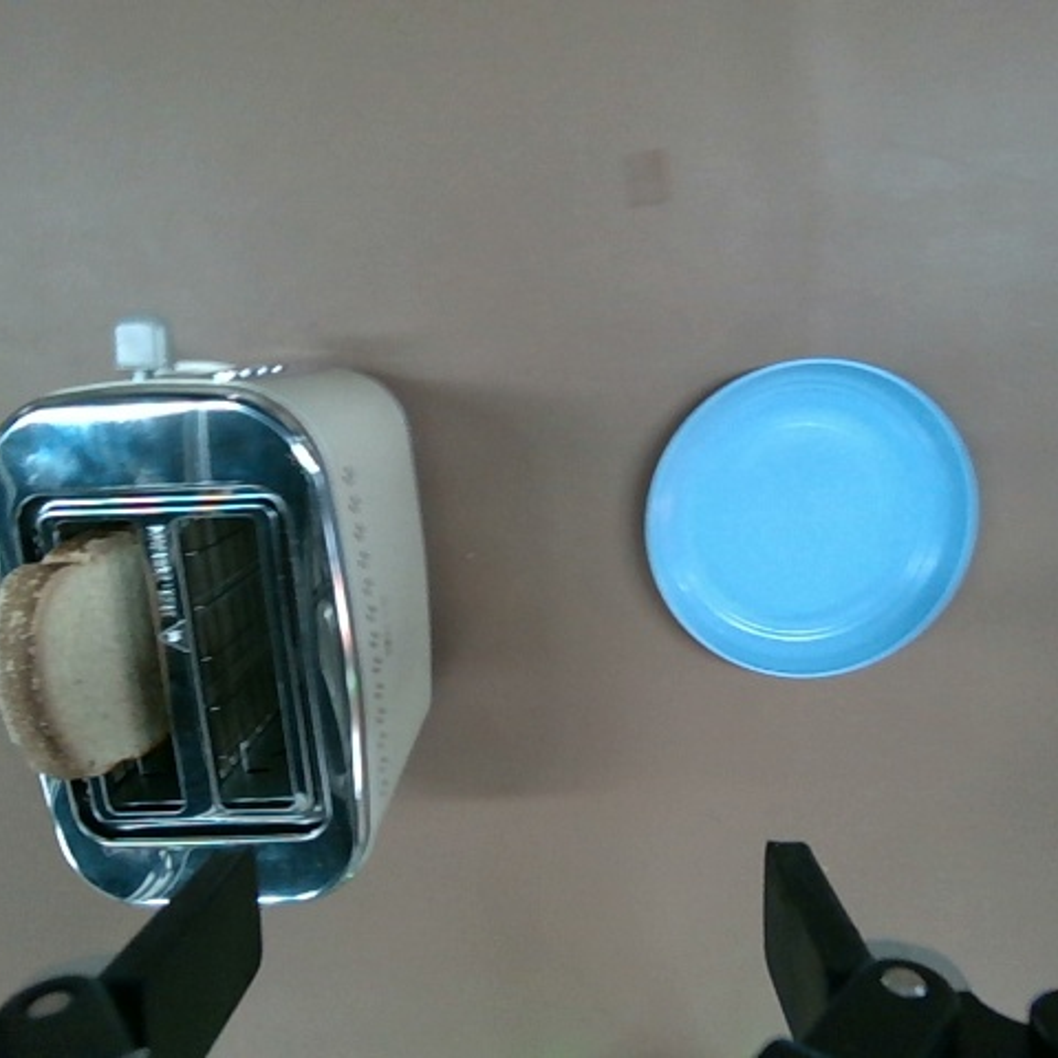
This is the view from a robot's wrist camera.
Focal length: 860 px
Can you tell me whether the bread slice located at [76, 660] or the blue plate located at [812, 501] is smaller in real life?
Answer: bread slice
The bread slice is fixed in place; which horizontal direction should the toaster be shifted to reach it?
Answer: left
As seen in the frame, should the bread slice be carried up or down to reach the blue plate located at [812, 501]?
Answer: up
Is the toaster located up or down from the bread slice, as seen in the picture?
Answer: up
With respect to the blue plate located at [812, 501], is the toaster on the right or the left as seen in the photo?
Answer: left
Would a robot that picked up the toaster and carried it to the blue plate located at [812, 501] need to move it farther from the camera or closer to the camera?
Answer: farther
